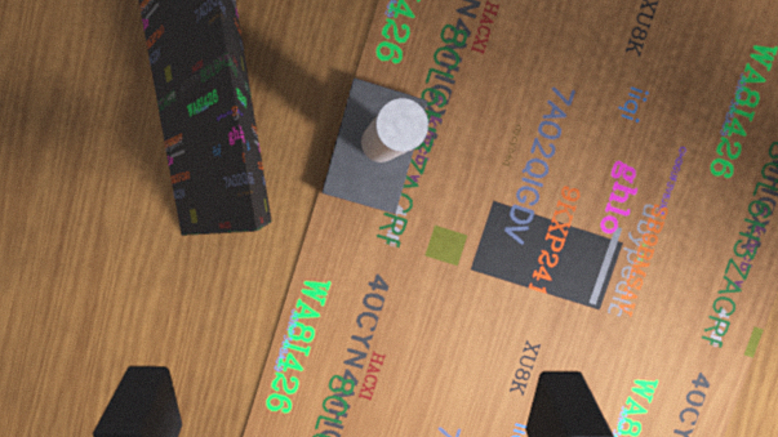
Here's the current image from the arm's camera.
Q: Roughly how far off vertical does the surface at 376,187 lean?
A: roughly 90°
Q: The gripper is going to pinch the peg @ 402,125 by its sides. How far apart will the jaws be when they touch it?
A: roughly 0.8 in
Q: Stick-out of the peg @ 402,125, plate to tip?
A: roughly 2.6 in
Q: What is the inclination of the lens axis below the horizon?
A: roughly 82°
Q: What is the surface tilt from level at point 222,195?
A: roughly 56°
